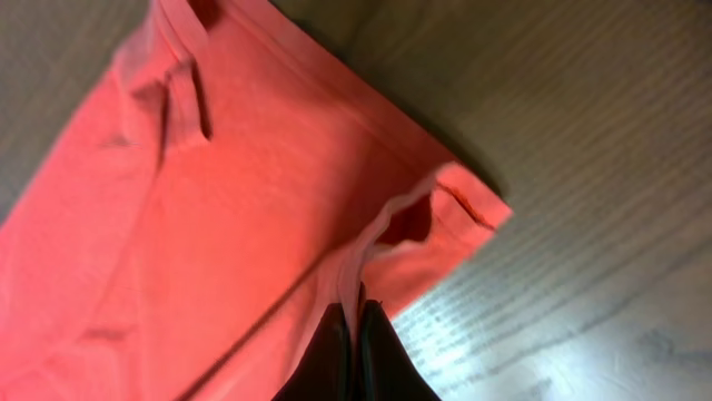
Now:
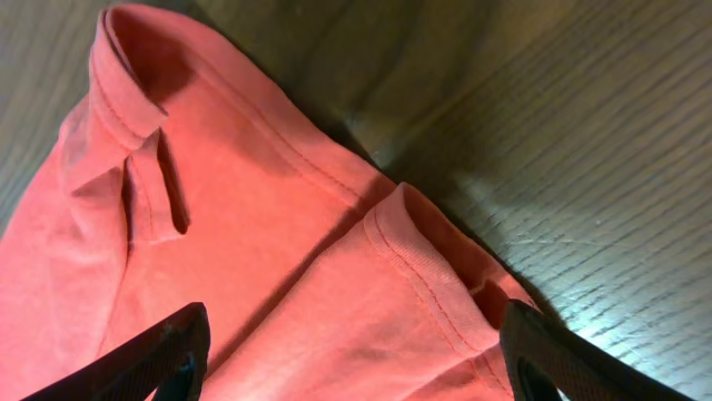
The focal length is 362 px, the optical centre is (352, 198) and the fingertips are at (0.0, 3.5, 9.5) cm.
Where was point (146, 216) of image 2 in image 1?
[178, 127]
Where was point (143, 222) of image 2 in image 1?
[175, 131]
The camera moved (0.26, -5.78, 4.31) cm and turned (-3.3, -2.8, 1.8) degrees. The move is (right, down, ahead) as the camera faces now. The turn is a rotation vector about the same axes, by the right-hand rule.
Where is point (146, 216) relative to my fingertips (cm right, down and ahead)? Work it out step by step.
Same point in image 1: (178, 127)
Lens distortion: small
Corrected for the turn = (178, 127) rotated by (3.3, 2.8, -1.8) degrees = (195, 112)
Disparity in y = 112 - 216 = -104 px
Pixels from centre = 112 - 198 = -86 px
Depth = (focal length · move down - pixels from centre · move ahead) / disparity = (362 · (-5.78) - (-86) · 4.31) / (-104) = (-2092.36 - (-370.66)) / (-104) = -1721.7 / (-104) = 16.6 cm
Right of the camera = (x - centre x) · depth / focal length = (146 - 352) · 16.6 / 362 = -9.4 cm
Down from the camera = (y - centre y) · depth / focal length = (216 - 198) · 16.6 / 362 = 0.8 cm
From the fingertips = (right, down, depth) - fingertips = (-9.4, 0.8, 16.6) - (0.0, 3.5, 9.5) = (-9.4, -2.7, 7.1) cm
If I closed now, would that point be between the fingertips? no
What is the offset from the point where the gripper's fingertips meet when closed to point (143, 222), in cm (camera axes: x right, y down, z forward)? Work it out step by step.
Same point in image 1: (175, 131)
Lens distortion: small
Corrected for the turn = (175, 131) rotated by (3.3, 2.8, -1.8) degrees = (192, 116)
Disparity in y = 116 - 222 = -106 px
Pixels from centre = 116 - 198 = -82 px
Depth = (focal length · move down - pixels from centre · move ahead) / disparity = (362 · (-5.78) - (-82) · 4.31) / (-106) = (-2092.36 - (-353.42)) / (-106) = -1738.94 / (-106) = 16.4 cm
Right of the camera = (x - centre x) · depth / focal length = (143 - 352) · 16.4 / 362 = -9.5 cm
Down from the camera = (y - centre y) · depth / focal length = (222 - 198) · 16.4 / 362 = 1.1 cm
From the fingertips = (right, down, depth) - fingertips = (-9.5, 1.1, 16.4) - (0.0, 3.5, 9.5) = (-9.5, -2.4, 6.9) cm
If I closed now, would that point be between the fingertips? no
